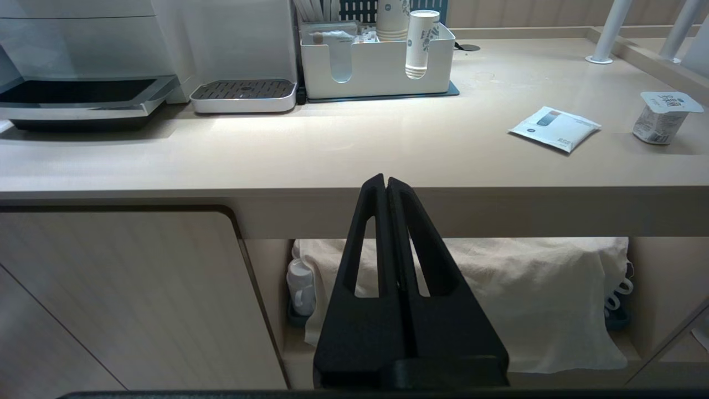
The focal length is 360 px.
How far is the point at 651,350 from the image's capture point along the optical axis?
0.773m

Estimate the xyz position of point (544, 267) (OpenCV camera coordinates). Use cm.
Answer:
(40.8, 13.6, 76.3)

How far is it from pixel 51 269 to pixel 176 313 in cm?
21.0

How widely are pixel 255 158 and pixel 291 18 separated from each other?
282mm

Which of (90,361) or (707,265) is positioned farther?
(90,361)

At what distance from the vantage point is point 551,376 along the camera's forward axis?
2.732 feet

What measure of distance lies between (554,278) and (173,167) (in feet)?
2.499

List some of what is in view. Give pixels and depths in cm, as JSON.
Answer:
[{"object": "cup", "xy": [662, 118], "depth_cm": 51.9}]

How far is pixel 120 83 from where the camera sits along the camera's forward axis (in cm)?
63.6

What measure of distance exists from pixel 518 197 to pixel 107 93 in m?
0.681

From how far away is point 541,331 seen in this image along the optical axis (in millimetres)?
793

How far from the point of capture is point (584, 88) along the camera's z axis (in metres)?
0.718

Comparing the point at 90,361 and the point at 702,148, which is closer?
the point at 702,148

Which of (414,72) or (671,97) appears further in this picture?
(414,72)

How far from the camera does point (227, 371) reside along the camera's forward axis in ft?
2.697

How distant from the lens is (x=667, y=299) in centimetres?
72.6

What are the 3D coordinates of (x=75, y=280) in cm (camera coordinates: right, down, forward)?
(-47.9, 13.1, 61.3)

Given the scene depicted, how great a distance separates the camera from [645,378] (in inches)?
33.20
